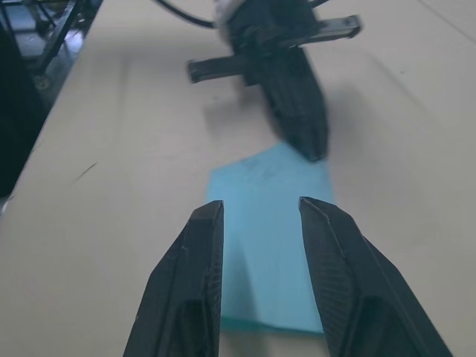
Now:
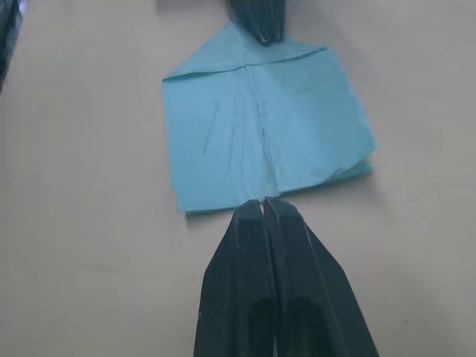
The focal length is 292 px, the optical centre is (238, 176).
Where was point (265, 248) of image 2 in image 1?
on the gripper
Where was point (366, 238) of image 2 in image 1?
out of view
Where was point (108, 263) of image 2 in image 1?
out of view
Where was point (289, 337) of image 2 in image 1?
on the gripper
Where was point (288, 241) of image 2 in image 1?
on the gripper
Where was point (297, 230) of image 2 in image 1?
on the gripper
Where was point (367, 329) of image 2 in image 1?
on the gripper
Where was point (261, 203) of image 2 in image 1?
on the gripper
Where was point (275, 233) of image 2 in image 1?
on the gripper
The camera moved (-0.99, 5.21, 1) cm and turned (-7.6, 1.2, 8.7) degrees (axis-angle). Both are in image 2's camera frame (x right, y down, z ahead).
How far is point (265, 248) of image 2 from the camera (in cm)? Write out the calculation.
In image 1: it moves with the camera, so can't triangulate
Estimated depth ≈ 6.7 cm
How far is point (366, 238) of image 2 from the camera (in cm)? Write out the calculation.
In image 1: out of view, so can't triangulate
Estimated depth ≈ 10.3 cm
